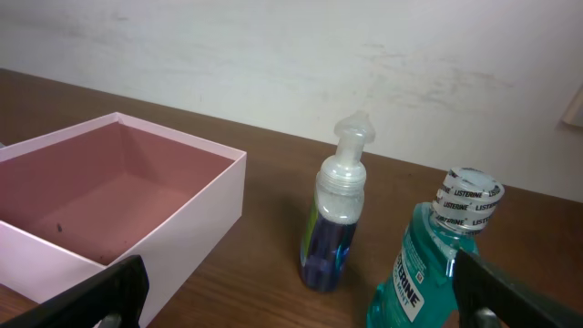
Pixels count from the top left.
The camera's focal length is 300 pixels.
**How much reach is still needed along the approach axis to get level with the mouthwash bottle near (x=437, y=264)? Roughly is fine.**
~7 cm

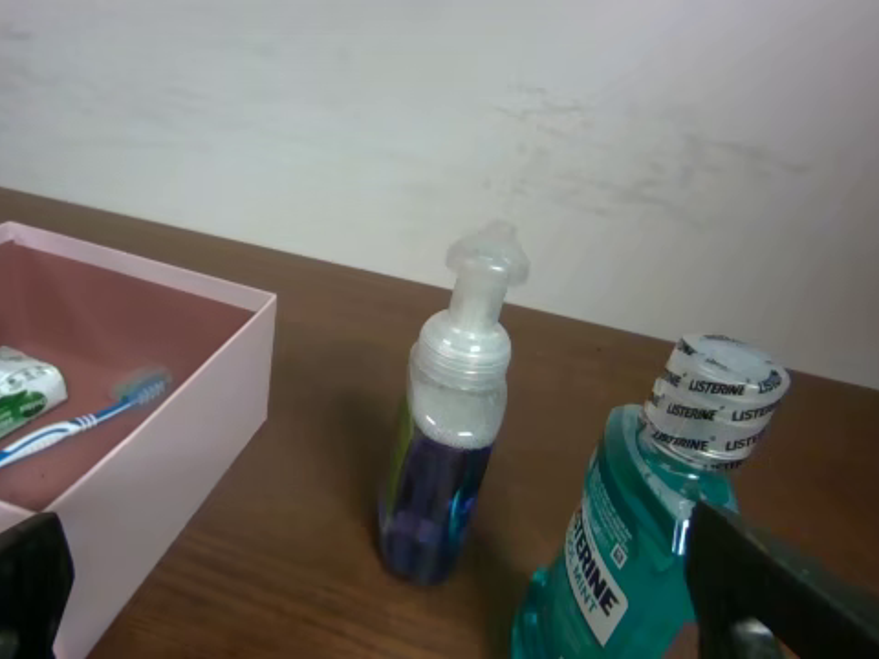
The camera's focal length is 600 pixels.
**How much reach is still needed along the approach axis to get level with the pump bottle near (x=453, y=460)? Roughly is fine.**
~14 cm

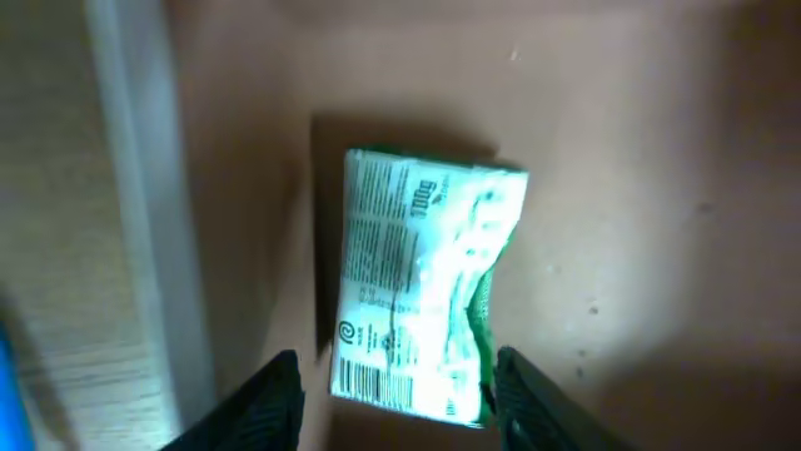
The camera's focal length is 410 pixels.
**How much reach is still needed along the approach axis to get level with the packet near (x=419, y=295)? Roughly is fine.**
~3 cm

